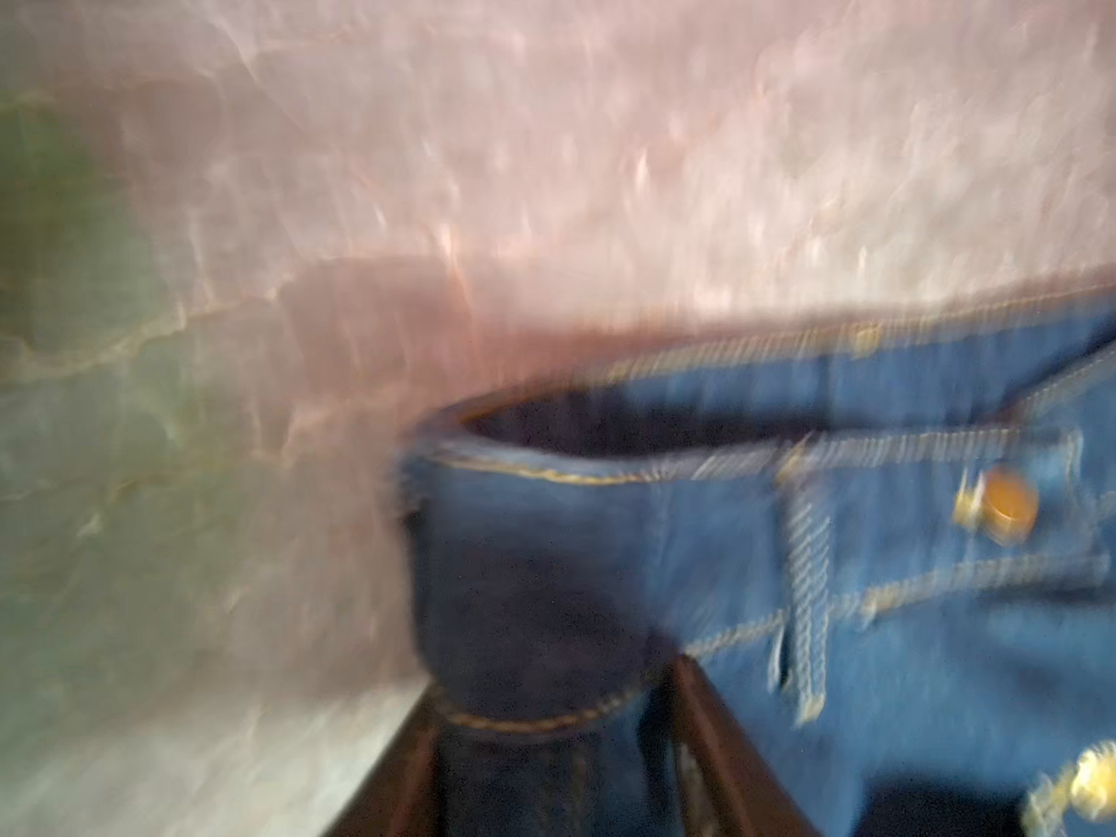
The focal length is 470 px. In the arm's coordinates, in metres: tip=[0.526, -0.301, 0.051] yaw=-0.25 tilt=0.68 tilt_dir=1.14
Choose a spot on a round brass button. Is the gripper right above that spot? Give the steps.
Round brass button: pixel (1105, 782)
Where the gripper would land: (545, 643)
Offset right in the image ≈ 0.144 m
Offset up in the image ≈ -0.032 m
Image right, in the arm's axes = (cos(yaw), sin(yaw)) = (cos(-0.25), sin(-0.25)) = (0.969, -0.247)
Image up, in the arm's axes = (-sin(yaw), cos(yaw)) = (0.247, 0.969)
Move = offset right × image right + offset up × image up = 0.144 × (0.969, -0.247) + (-0.032) × (0.247, 0.969) = (0.132, -0.067) m
New position = tip + move = (0.526, -0.301) + (0.132, -0.067) = (0.658, -0.368) m
Length of the move = √(0.132² + (-0.067)²) = 0.148 m
Lined up (within 0.02 m)? 0.148 ≥ 0.02, so no
